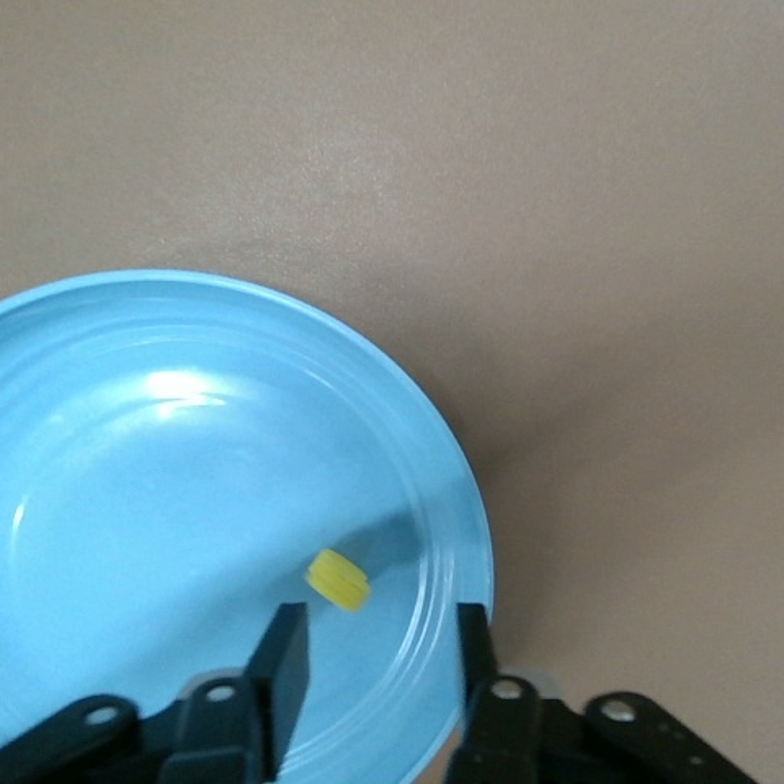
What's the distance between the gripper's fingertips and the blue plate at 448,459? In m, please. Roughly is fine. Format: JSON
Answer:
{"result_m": 0.06}
